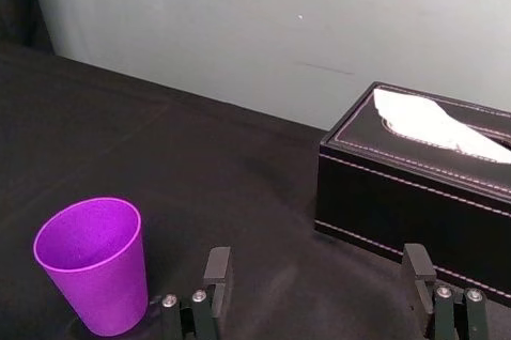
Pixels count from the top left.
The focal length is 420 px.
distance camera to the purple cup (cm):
30.4
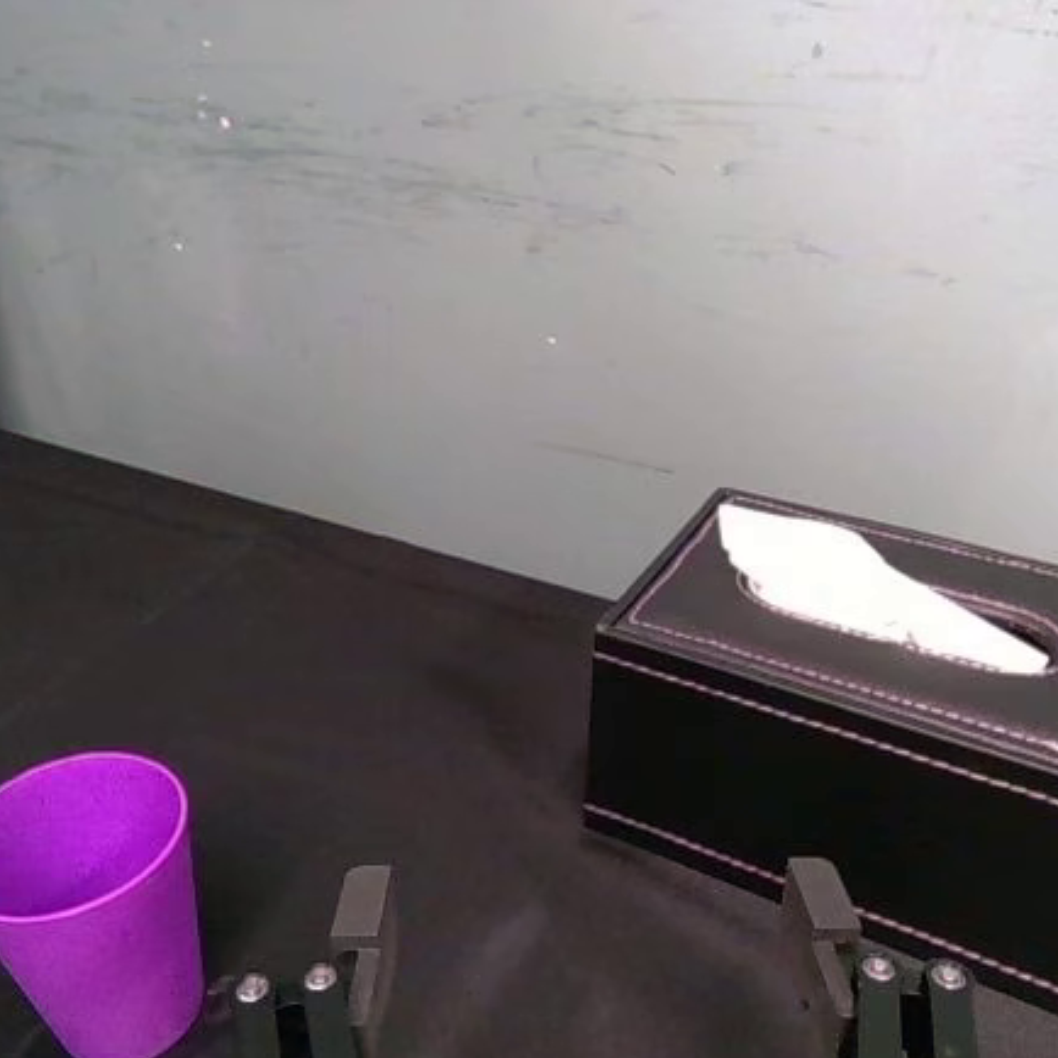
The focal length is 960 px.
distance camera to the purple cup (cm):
30.4
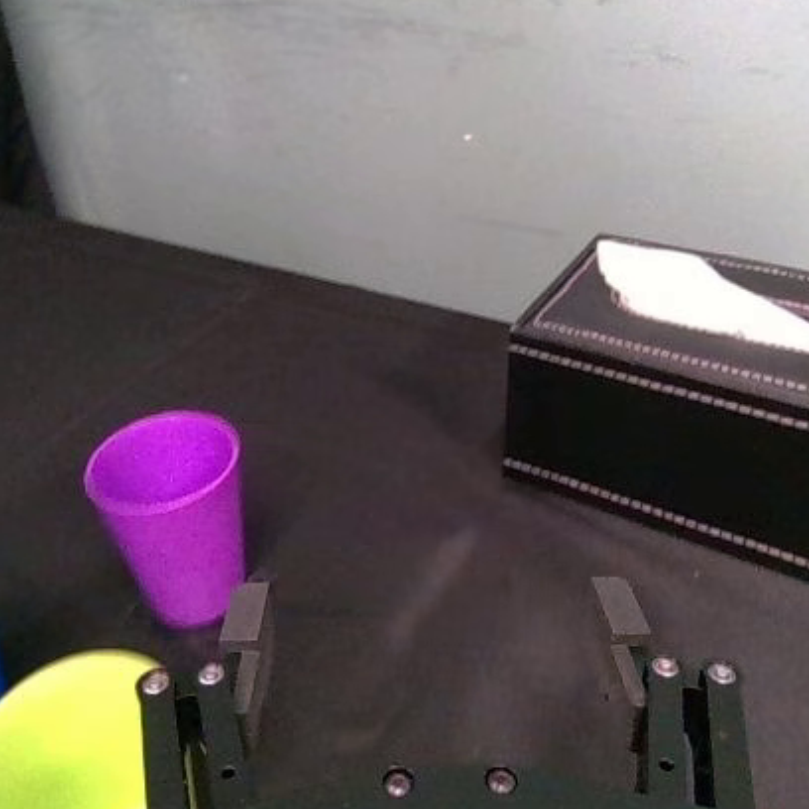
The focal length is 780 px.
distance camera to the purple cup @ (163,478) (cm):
37.0
